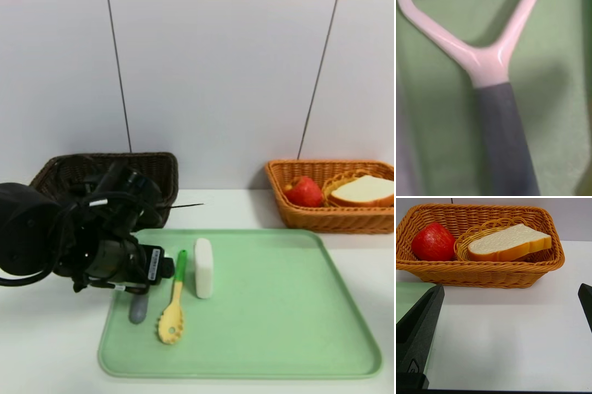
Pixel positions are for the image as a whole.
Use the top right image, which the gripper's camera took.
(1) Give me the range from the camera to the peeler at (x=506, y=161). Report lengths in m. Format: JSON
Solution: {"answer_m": 0.139}
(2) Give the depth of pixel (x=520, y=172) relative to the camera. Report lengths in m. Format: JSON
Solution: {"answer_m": 0.140}
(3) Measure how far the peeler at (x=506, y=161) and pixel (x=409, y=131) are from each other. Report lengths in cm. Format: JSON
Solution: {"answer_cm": 5.1}
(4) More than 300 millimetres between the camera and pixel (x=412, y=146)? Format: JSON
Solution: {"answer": false}
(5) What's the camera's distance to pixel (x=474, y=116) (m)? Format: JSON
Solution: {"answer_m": 0.154}
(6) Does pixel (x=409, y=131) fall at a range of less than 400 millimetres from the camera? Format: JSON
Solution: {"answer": true}
